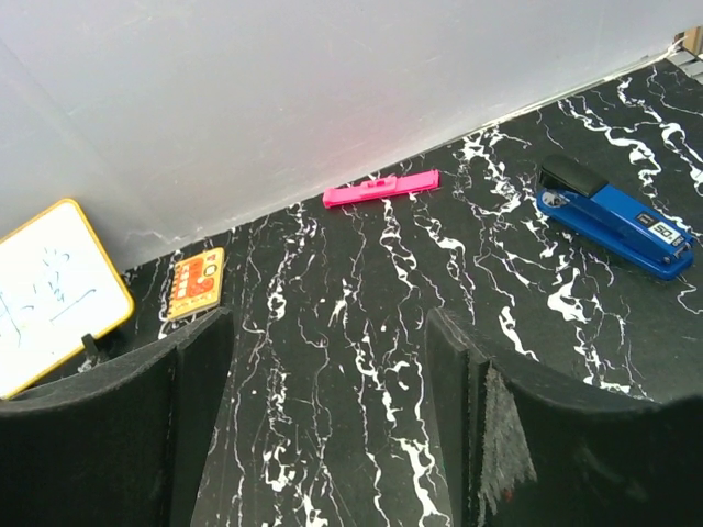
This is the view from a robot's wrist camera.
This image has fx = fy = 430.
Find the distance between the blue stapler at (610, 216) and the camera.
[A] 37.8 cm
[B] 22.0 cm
A
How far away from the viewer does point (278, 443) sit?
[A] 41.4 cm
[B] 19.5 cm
A
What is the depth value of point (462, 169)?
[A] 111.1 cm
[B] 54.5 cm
B
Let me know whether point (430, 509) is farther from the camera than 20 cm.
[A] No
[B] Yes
B
